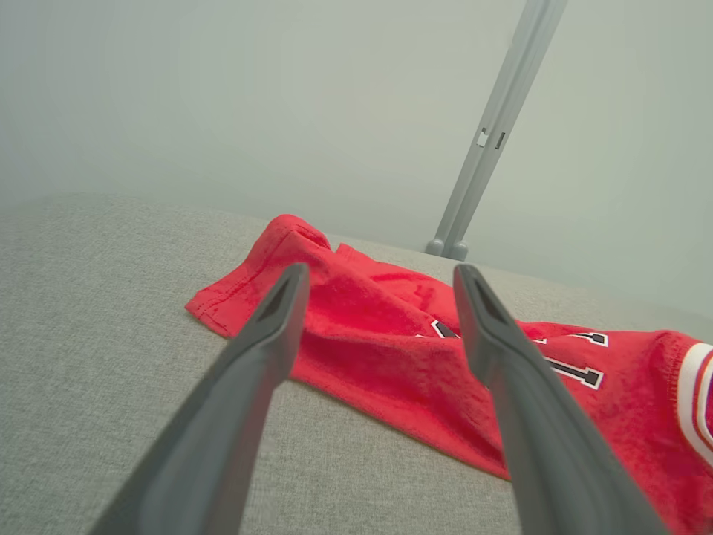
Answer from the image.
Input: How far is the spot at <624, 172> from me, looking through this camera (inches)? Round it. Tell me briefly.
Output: In camera coordinates, the spot at <624, 172> has a depth of 28 inches.
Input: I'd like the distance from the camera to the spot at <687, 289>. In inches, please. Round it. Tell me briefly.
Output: Measured from the camera, the spot at <687, 289> is 36 inches away.
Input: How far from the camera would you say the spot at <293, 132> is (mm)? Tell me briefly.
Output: The spot at <293, 132> sits 641 millimeters from the camera.
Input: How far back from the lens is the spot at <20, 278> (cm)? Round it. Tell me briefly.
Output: Along the camera's viewing axis, the spot at <20, 278> is 28 centimeters out.
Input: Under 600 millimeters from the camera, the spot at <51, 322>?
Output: Yes
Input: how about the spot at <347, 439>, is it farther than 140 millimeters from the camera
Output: Yes
